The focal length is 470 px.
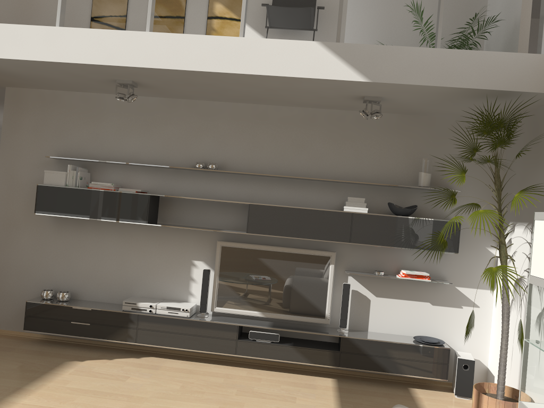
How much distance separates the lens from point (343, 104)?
4.63m

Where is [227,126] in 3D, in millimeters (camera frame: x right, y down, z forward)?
(-474, -815, 4970)

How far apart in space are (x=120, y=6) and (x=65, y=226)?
8.04 ft

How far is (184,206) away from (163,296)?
984 mm

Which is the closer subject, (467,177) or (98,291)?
(467,177)

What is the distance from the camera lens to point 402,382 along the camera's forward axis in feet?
15.5

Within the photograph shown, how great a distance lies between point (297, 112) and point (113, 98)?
199cm

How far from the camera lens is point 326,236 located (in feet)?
15.0

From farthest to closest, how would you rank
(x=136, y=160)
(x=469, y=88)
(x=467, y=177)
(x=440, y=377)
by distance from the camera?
(x=136, y=160), (x=467, y=177), (x=440, y=377), (x=469, y=88)

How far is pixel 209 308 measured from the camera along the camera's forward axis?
16.3 feet

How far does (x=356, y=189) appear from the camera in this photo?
484cm

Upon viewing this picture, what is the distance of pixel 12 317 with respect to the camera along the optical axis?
5146mm

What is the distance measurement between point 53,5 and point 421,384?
220 inches

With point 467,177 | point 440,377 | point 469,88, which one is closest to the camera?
point 469,88

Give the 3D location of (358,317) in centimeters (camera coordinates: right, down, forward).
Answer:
(88, 116, 482)

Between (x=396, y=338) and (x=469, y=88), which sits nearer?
(x=469, y=88)

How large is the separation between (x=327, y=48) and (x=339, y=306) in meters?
2.54

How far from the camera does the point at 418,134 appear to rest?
480cm

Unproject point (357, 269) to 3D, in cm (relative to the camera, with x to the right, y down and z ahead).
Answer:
(87, 67, 483)

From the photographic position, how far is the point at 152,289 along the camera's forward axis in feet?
16.4

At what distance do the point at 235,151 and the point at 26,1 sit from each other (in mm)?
2878

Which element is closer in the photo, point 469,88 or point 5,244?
point 469,88

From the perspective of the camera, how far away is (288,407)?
3.88m
